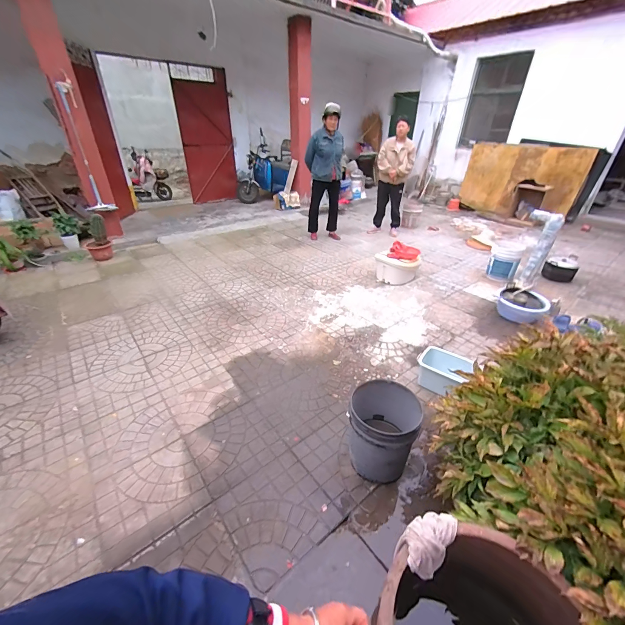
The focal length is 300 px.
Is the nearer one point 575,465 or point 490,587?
point 575,465

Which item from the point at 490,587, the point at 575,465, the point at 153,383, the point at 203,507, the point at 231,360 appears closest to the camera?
the point at 575,465

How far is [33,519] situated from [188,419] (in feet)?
2.18

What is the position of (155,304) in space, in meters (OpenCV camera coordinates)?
(-1.381, -0.075, 2.619)

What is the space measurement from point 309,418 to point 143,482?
81.0 centimetres

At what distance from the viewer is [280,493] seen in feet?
4.20

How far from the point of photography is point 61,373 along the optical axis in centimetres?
189.1

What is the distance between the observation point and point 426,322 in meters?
2.35

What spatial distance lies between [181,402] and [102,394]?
484 millimetres

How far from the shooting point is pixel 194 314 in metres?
2.46

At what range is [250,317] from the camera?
8.010ft

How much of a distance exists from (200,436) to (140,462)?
27.8 centimetres

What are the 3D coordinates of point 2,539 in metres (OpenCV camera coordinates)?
(-1.189, 0.872, 1.145)

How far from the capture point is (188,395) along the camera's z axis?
68.87 inches

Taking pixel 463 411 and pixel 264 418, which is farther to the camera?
pixel 264 418

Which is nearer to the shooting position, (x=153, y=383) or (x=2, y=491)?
(x=2, y=491)

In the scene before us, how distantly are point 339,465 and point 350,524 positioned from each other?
0.760 ft

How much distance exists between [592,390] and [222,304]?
7.654 ft

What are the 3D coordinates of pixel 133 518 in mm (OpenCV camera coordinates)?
(-724, 834, 1206)

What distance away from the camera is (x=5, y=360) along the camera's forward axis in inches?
79.70

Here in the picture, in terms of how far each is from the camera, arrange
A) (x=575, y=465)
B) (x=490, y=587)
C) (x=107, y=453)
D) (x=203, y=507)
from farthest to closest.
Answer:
(x=107, y=453) → (x=203, y=507) → (x=490, y=587) → (x=575, y=465)

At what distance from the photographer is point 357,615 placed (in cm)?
43.3

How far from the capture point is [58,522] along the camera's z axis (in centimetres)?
120.0
